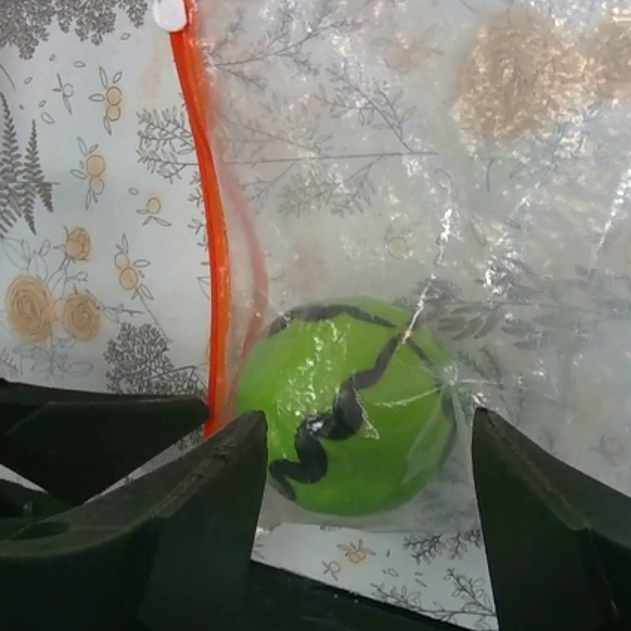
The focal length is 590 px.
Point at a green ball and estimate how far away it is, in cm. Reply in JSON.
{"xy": [346, 380], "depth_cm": 18.7}
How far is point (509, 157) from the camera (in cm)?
22.6
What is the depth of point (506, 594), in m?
0.112
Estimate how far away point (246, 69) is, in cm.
26.1
